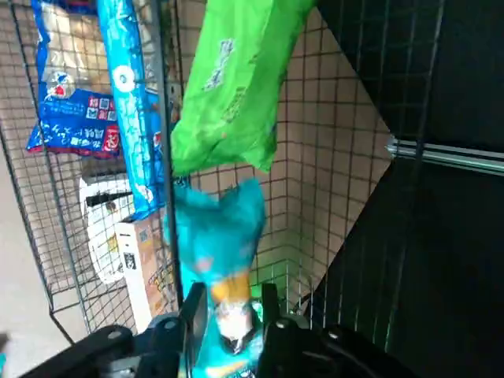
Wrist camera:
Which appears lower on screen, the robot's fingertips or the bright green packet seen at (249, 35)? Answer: The robot's fingertips
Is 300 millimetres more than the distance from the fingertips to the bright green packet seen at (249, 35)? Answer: Yes
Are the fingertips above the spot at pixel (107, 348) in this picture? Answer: Yes
